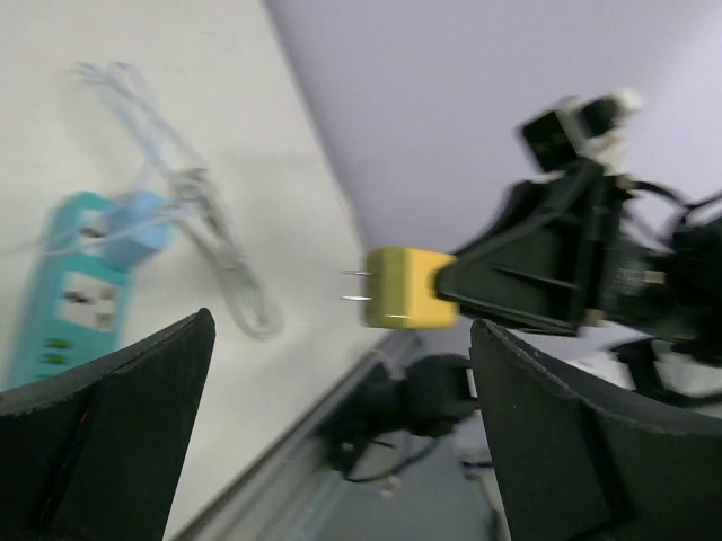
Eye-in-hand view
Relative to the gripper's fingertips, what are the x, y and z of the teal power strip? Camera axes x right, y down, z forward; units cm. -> -17.6, 0.3, 13.2
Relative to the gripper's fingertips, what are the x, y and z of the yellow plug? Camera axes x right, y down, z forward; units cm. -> 2.6, -0.5, 6.7
